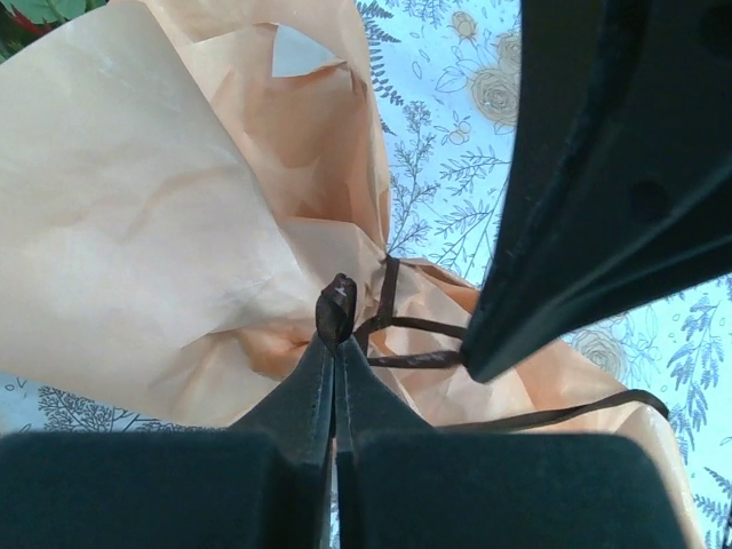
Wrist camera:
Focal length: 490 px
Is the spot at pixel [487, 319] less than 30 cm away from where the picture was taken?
Yes.
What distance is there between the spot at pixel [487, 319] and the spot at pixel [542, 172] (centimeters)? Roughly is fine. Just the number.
5
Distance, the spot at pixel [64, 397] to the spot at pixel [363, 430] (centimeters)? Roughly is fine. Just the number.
18
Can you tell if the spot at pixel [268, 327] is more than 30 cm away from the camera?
No.
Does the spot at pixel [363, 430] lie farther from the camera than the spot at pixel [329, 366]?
No.
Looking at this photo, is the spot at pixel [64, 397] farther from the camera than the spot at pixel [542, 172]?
Yes.
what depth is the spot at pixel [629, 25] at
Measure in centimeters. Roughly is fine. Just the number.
7
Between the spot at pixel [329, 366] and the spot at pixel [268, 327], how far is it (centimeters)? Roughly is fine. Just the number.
5
